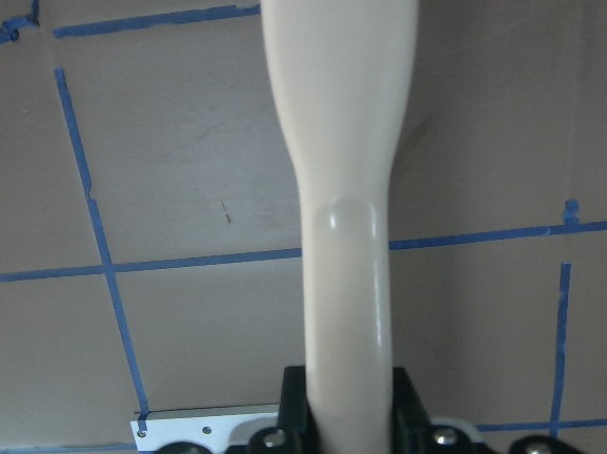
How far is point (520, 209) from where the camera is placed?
48.4 cm

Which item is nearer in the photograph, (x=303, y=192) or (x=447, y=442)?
(x=447, y=442)

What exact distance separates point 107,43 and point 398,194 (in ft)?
1.014

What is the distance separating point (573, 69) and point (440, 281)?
0.774ft

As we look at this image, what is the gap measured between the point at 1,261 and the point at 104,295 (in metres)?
0.116

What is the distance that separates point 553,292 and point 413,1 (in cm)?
47.6

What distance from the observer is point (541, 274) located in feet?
1.661

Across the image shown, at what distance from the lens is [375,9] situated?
115mm

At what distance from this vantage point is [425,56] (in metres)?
0.441

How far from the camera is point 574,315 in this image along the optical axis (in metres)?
0.520

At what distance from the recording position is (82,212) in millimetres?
507

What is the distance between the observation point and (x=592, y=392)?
55.1cm

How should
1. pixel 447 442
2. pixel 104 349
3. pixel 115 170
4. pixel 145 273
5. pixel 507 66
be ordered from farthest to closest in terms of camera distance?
1. pixel 104 349
2. pixel 145 273
3. pixel 115 170
4. pixel 507 66
5. pixel 447 442

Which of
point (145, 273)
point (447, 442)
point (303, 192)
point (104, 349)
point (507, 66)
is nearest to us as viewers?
point (447, 442)

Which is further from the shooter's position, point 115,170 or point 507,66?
point 115,170

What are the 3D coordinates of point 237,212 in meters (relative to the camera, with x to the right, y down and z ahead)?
(-0.068, -0.015, 0.499)

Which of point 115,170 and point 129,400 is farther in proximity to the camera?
point 129,400

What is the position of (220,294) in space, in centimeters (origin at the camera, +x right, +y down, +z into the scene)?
(-9.0, 7.4, 53.1)

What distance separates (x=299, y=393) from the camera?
138mm

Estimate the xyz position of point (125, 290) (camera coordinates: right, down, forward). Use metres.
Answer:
(-0.194, 0.070, 0.535)

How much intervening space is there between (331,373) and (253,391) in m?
0.475

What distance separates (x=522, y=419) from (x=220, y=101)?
0.492 metres

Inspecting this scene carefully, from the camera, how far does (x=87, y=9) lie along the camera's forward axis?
1.445ft
